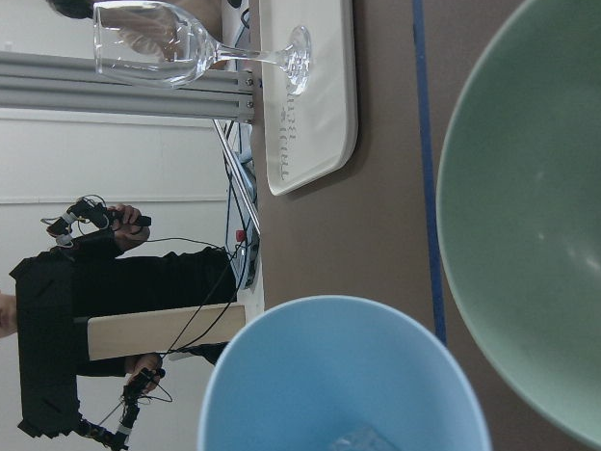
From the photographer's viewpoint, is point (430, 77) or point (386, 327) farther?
point (430, 77)

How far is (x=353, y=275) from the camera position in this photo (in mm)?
404

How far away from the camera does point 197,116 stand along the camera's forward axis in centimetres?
64.8

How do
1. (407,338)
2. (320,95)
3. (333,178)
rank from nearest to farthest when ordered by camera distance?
(407,338) → (333,178) → (320,95)

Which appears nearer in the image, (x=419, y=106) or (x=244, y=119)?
(x=419, y=106)

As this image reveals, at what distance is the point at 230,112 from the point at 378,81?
392 mm

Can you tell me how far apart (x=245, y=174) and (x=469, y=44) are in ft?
2.304

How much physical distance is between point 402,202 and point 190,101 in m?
0.443

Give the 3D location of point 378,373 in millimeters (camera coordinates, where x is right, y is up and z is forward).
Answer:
(29, -55, 167)

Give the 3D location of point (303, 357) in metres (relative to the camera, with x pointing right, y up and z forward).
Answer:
(0.001, -0.050, 0.171)

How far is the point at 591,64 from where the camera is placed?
0.485 feet

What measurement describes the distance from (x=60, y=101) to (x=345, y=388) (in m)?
0.593

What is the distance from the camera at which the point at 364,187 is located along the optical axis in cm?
32.5

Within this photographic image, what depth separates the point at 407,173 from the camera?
0.276m

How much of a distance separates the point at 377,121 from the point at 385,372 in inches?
7.20

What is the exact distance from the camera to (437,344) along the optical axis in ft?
0.478

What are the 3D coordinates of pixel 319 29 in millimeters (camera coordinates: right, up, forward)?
(18, 183, 420)

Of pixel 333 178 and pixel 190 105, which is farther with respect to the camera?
pixel 190 105

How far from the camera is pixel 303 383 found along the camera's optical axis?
0.174 metres

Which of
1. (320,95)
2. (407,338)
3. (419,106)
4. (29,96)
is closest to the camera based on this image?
(407,338)

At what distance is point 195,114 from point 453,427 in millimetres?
581

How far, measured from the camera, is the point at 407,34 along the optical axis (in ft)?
0.850

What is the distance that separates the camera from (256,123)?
0.604 m
